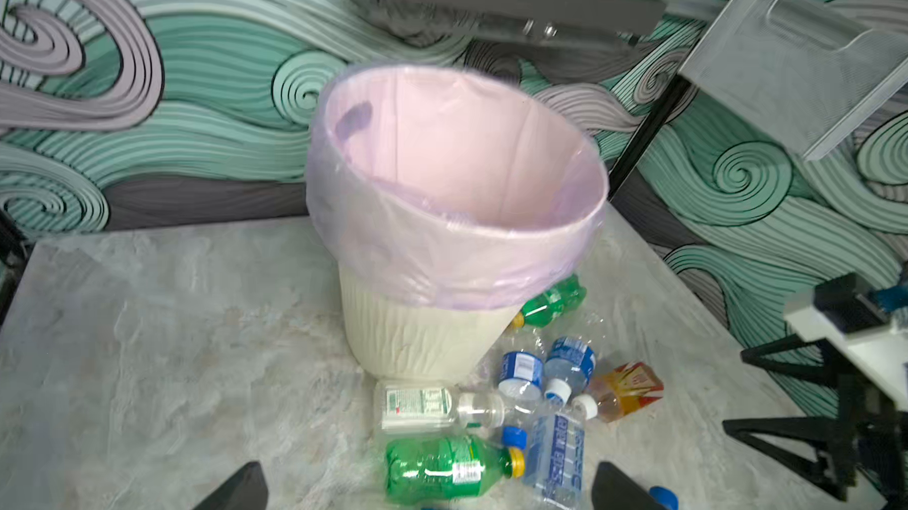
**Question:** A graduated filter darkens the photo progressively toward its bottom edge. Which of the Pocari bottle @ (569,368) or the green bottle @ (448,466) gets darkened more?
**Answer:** the green bottle

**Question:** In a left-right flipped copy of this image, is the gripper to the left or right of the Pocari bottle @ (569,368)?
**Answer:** right

